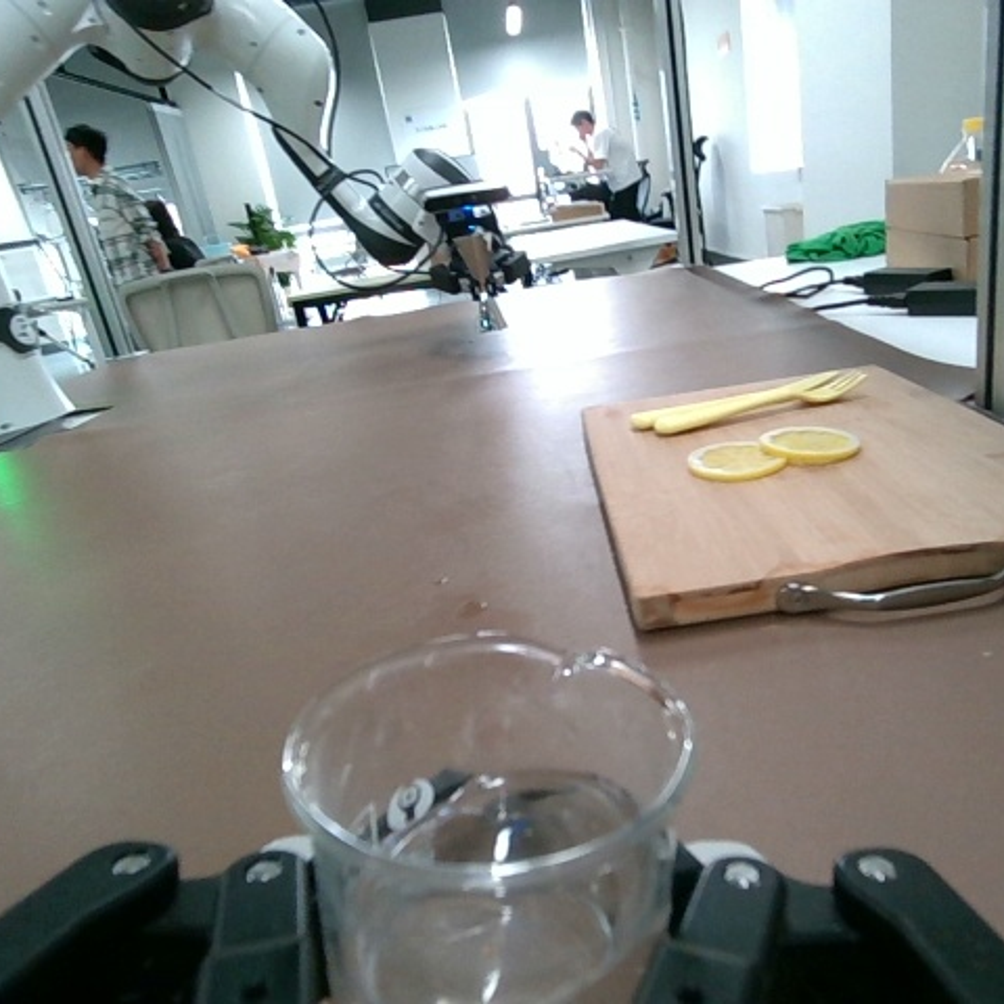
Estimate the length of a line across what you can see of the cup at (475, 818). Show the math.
Real size ≈ 5.9 cm
Opposite edges: (300, 818), (668, 818)
Size in the image = 668 - 300 = 368 px
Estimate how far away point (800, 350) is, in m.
0.796
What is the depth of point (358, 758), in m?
0.167
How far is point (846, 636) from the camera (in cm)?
32.1
